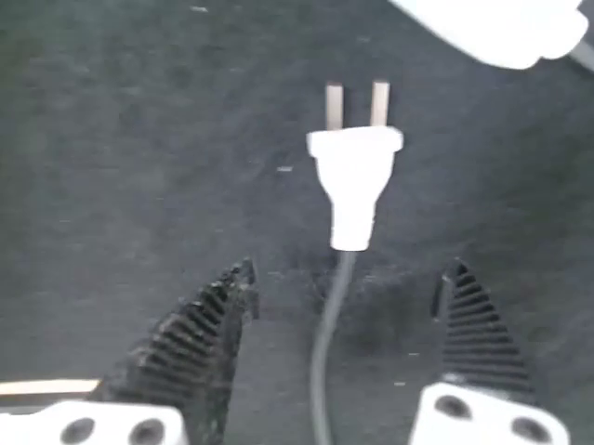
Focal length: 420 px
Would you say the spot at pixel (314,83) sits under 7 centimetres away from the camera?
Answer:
no
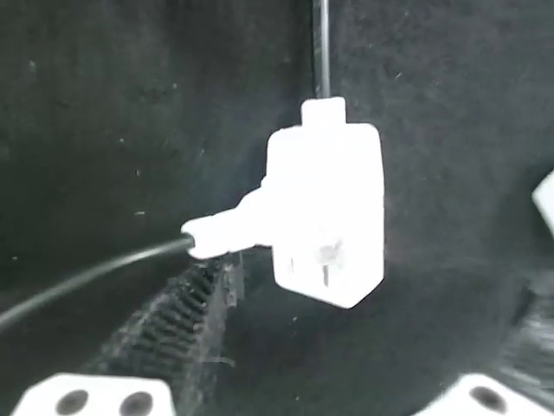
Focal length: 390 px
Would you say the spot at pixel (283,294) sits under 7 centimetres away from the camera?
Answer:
no
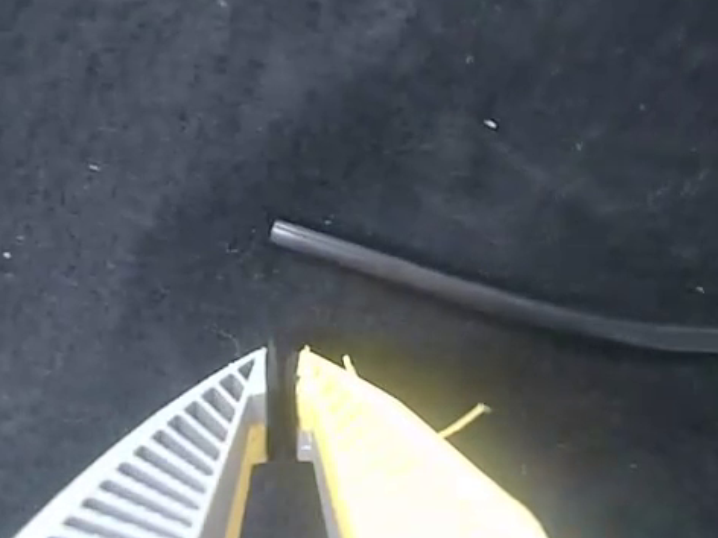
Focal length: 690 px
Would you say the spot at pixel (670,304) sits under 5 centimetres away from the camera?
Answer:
no
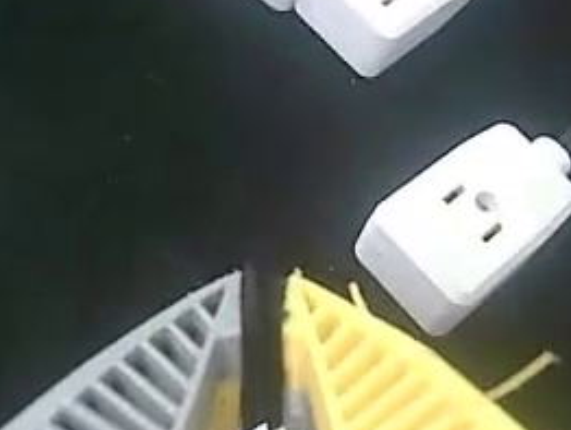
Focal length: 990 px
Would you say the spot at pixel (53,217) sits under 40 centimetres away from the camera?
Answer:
yes
